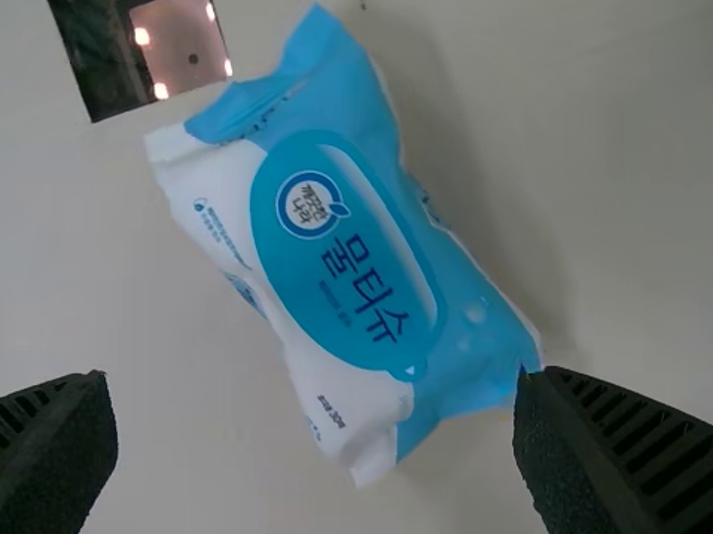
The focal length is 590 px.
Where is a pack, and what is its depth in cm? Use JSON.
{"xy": [356, 283], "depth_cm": 18.1}
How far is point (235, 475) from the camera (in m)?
0.251
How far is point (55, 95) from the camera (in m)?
0.223
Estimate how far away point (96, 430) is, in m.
0.107
